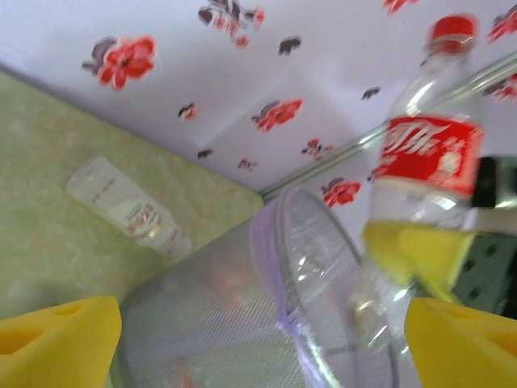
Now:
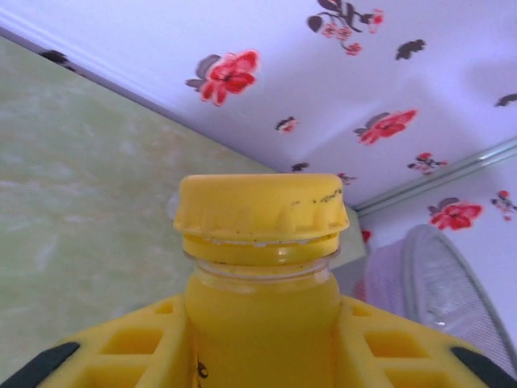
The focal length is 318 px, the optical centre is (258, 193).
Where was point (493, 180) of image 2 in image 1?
[367, 161]
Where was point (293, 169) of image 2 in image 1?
[199, 156]
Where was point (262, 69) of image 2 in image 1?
[159, 56]
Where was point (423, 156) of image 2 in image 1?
[313, 142]
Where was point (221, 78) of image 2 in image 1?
[119, 63]
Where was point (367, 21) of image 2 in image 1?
[252, 17]
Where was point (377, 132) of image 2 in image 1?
[272, 119]
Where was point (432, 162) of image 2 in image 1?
[321, 147]
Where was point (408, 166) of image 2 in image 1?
[302, 151]
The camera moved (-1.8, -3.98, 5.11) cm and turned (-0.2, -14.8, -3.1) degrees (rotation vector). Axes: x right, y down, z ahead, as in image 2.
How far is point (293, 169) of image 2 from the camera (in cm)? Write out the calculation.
Match in image 1: (199, 156)
Lens distortion: small
Without the rotation = (199, 156) rotated by (0.2, 14.8, 3.1) degrees = (284, 154)
Shift in y = 154 - 169 = -15 px
Pixels from centre = 154 - 193 = -39 px
Depth = (focal length * move down - pixels from centre * move ahead) / shift = (318 * (-3.98) - (-39) * 5.11) / (-15) = (-1265.64 - (-199.29)) / (-15) = -1066.35 / (-15) = 71.1 cm
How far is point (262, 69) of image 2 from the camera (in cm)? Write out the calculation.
Match in image 1: (159, 56)
Lens distortion: small
Without the rotation = (159, 56) rotated by (0.2, 14.8, 3.1) degrees = (251, 58)
Shift in x = 251 - 262 = -11 px
Pixels from centre = 251 - 258 = -7 px
Depth = (focal length * move right - pixels from centre * move ahead) / shift = (318 * (-1.8) - (-7) * 5.11) / (-11) = (-572.4 - (-35.77)) / (-11) = -536.63 / (-11) = 48.8 cm
